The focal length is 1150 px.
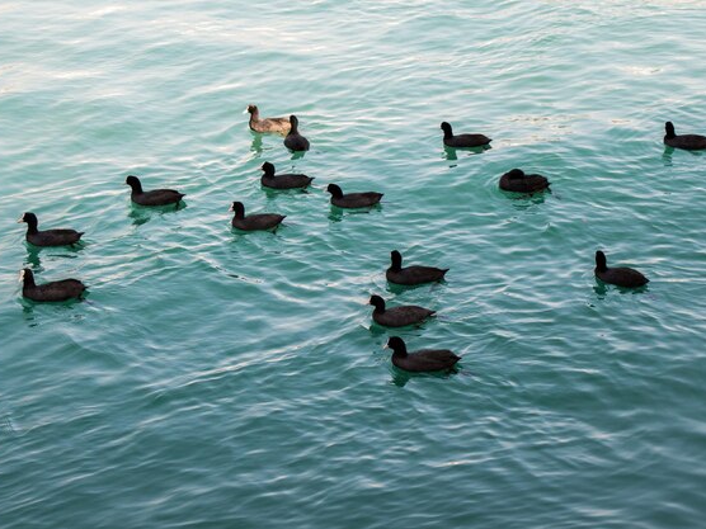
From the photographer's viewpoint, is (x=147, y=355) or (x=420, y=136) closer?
(x=147, y=355)

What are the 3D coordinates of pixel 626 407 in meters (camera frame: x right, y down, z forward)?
(4.32, 2.27, 18.15)

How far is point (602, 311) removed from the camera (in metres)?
21.3

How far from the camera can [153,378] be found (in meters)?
20.0

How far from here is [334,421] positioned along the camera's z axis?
18.2m

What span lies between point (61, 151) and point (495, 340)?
16759 mm

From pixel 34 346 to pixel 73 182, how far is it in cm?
914

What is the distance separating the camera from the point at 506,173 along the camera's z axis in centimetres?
2777

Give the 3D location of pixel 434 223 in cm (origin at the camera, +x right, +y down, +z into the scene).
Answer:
(185, -92, 2588)

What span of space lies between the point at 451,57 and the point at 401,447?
2319cm

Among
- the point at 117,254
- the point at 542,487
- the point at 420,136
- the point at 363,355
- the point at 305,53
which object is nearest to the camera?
the point at 542,487

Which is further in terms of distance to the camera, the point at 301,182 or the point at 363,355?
the point at 301,182

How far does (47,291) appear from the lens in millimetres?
23285

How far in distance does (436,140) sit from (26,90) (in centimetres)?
1438

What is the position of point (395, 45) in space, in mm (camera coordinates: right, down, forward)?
(1483, -7658, 39959)

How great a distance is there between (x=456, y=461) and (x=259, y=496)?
9.64 ft

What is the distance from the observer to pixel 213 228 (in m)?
26.4

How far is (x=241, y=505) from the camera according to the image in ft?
53.8

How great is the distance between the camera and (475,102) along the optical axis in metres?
34.0

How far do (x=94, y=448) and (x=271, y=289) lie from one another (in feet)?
20.8

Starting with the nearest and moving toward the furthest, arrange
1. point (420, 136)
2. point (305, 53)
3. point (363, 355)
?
1. point (363, 355)
2. point (420, 136)
3. point (305, 53)

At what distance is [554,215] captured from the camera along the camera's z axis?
2587 cm

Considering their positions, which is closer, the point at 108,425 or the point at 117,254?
the point at 108,425
